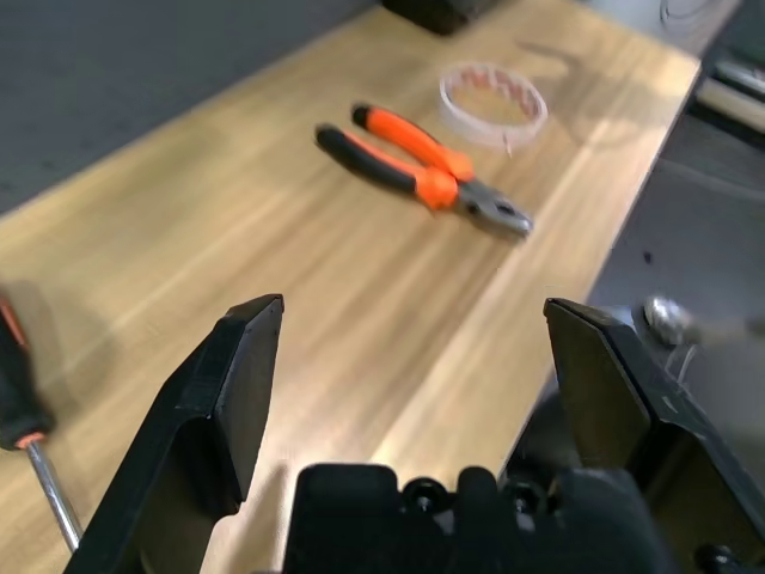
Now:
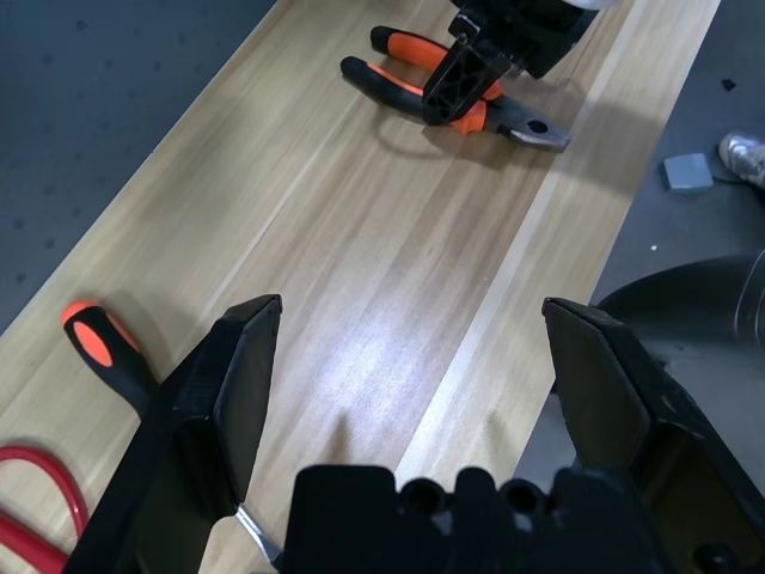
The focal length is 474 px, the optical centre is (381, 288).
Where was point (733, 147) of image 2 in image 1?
[656, 306]
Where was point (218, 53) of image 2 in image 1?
[209, 85]
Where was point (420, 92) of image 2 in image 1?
[396, 163]
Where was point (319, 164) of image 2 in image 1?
[287, 202]
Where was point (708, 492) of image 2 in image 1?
on the gripper
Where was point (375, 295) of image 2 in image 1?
[321, 337]
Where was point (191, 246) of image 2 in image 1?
[127, 251]
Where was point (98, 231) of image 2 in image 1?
[22, 215]
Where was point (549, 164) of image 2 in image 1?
[512, 247]
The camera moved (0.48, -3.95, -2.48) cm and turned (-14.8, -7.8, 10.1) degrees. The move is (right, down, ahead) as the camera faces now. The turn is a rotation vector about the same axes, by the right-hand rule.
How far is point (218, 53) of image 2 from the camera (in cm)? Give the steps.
Same point in image 1: (209, 85)
Lens distortion: small
With the camera's turn undone = (209, 85) rotated by (14.8, 7.8, -10.1) degrees = (212, -33)
Disparity in y = -33 - 53 = -86 px
Pixels from centre = -33 - 288 = -321 px
Depth = (focal length × move down - pixels from centre × move ahead) / disparity = (474 × (-3.95) - (-321) × (-2.48)) / (-86) = (-1872.3 - 796.08) / (-86) = -2668.38 / (-86) = 31.0 cm
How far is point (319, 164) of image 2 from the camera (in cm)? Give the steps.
Same point in image 1: (287, 202)
Lens distortion: small
With the camera's turn undone = (287, 202) rotated by (14.8, 7.8, -10.1) degrees = (322, 84)
Disparity in y = 84 - 164 = -80 px
Pixels from centre = 84 - 288 = -204 px
Depth = (focal length × move down - pixels from centre × move ahead) / disparity = (474 × (-3.95) - (-204) × (-2.48)) / (-80) = (-1872.3 - 505.92) / (-80) = -2378.22 / (-80) = 29.7 cm
